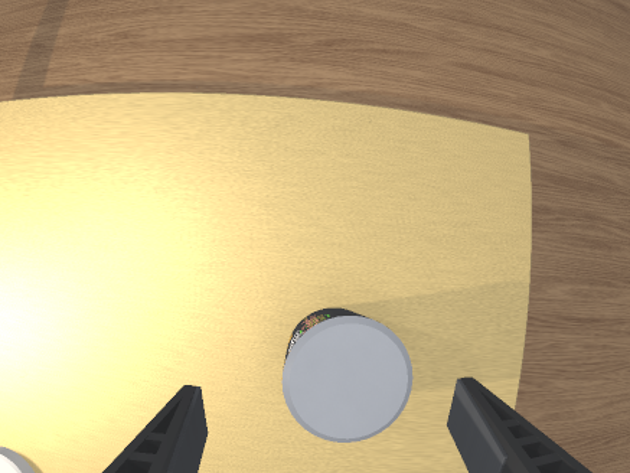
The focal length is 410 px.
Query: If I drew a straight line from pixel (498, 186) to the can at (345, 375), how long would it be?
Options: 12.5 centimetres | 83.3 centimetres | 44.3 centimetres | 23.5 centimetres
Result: 23.5 centimetres
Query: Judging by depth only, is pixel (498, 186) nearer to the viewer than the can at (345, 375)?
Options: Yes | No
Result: No
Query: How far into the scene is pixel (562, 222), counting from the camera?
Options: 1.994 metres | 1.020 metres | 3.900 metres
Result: 1.020 metres
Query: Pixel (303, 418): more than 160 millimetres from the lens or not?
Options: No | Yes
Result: Yes
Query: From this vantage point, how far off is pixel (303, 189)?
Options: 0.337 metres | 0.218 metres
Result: 0.337 metres
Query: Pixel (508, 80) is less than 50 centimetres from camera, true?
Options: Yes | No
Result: No
